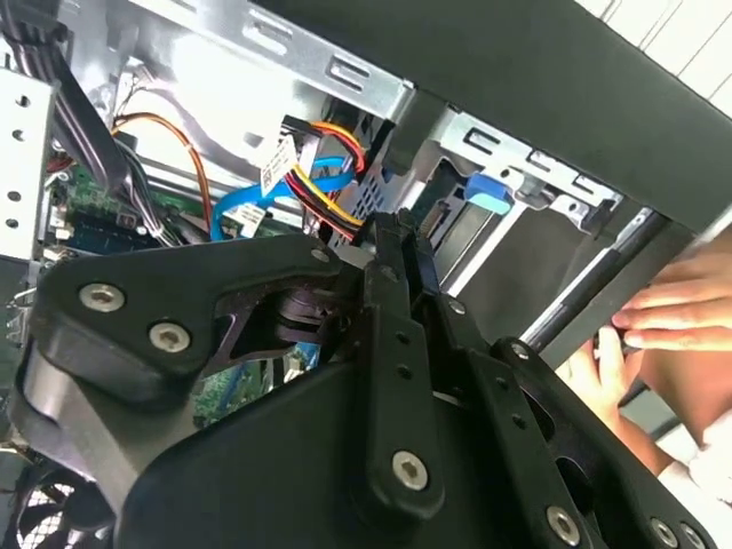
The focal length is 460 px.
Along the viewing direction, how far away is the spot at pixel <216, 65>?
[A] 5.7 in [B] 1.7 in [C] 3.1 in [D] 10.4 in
D

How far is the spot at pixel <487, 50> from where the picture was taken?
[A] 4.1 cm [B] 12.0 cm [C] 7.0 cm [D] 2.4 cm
B

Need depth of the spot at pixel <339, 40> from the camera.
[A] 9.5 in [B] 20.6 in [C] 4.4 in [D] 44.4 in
C

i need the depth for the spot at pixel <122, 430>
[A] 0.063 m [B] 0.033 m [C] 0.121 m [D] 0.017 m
A

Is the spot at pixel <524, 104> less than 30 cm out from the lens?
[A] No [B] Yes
B

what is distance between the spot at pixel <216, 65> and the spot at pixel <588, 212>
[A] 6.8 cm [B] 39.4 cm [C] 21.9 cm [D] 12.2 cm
C

